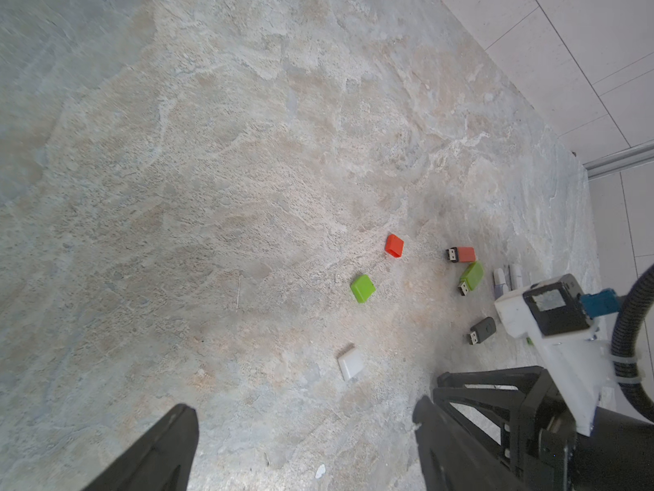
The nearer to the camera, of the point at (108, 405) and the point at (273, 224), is the point at (108, 405).
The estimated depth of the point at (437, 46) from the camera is 391 mm.
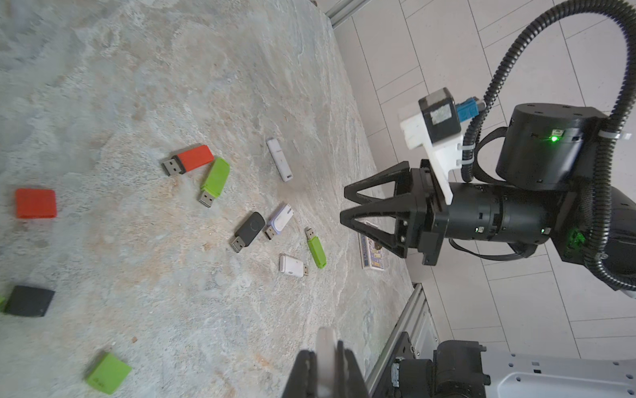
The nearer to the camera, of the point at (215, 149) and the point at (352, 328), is the point at (215, 149).
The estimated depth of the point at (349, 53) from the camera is 742 mm.
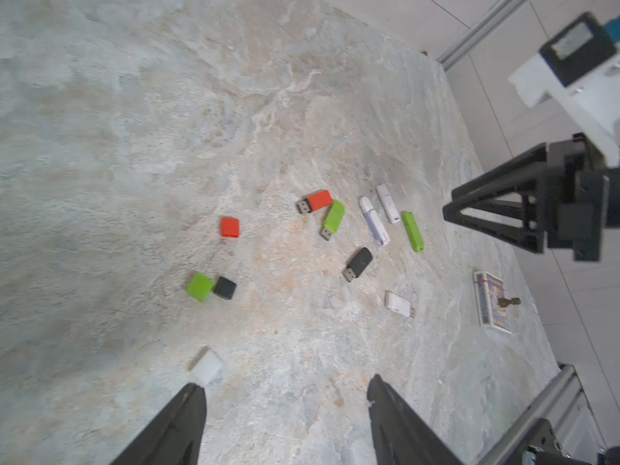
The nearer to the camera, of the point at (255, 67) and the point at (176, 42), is the point at (176, 42).
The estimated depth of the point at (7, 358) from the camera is 135 mm.
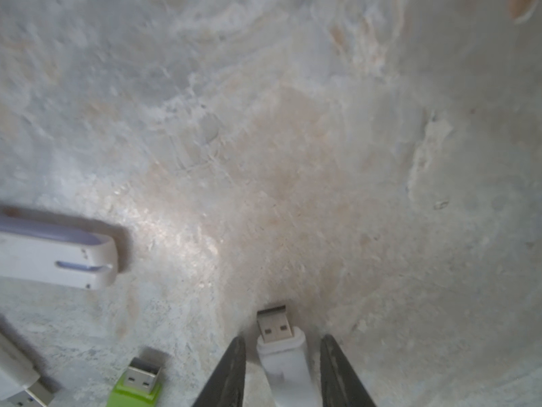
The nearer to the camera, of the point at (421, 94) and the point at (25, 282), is the point at (421, 94).
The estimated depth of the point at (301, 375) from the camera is 87 mm.
